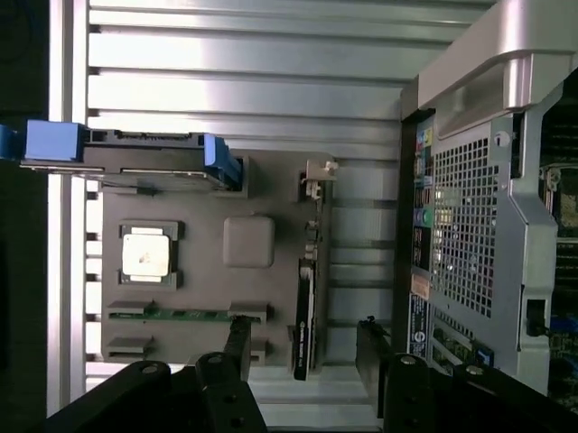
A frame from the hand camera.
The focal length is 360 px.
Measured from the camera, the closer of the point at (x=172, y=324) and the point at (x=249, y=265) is the point at (x=249, y=265).
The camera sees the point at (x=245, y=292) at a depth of 34cm.
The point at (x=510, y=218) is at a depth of 19cm.
